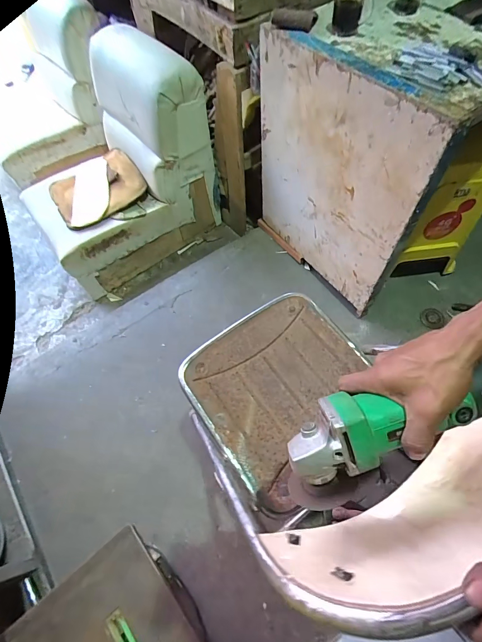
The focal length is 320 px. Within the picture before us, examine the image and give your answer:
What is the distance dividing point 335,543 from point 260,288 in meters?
1.026

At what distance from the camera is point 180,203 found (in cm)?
133.8

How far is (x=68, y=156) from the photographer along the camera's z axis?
155.7cm

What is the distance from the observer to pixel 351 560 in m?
0.322

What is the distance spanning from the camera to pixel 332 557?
330 millimetres

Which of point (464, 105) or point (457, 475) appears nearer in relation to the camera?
point (457, 475)

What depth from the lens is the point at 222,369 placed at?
0.695 metres

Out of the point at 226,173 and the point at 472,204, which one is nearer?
the point at 472,204

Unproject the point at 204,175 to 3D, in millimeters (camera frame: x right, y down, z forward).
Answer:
(-149, -593, 1305)

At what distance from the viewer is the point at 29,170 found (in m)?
1.543

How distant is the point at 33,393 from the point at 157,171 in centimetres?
89.2

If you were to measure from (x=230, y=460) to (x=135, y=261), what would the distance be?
1.043 meters

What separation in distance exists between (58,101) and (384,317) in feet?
5.882

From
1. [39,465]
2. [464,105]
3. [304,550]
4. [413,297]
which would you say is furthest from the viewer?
[413,297]

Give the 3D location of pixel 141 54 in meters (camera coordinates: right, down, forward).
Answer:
(-0.310, -0.836, 1.002)

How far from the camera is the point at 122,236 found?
1258 millimetres

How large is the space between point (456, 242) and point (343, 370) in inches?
30.92

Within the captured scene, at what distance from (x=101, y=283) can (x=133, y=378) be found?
481 millimetres

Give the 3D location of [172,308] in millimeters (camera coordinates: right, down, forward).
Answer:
(-265, -49, 1241)

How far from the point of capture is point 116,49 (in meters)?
1.027

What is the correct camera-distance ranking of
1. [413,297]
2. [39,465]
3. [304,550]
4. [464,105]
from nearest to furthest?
[304,550], [464,105], [39,465], [413,297]

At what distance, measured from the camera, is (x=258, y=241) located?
1.389 m
